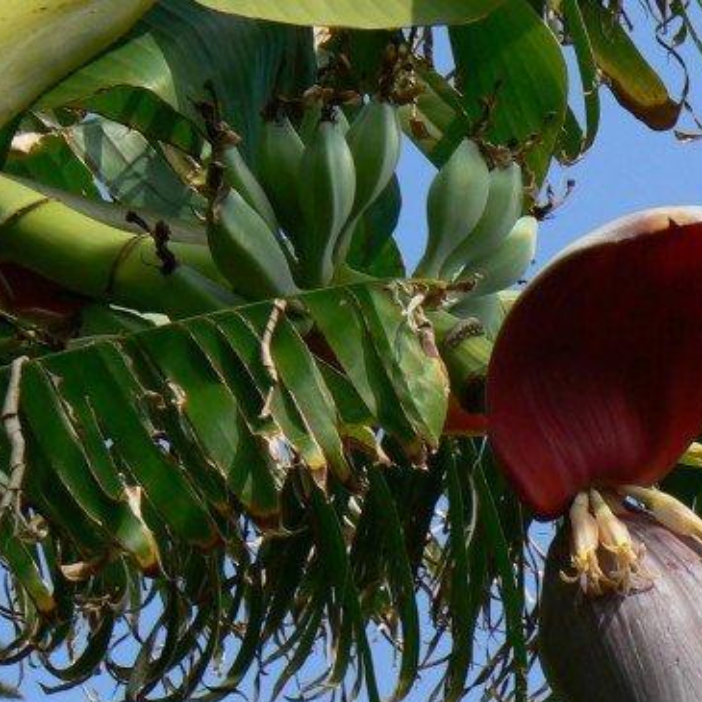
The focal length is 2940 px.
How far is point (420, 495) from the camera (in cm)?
224.8
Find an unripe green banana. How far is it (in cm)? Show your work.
Pixel: (370, 164)
Opposite edges: (335, 268), (385, 104)
Apparent span = sqrt((385 - 335)^2 + (268 - 104)^2) = 171 px
Physical span ≈ 10.5 cm
Depth = focal length * physical span / apparent span = 2940 * 10.5 / 171 = 180.5 cm
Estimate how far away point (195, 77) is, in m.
1.848
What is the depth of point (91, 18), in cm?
151.9
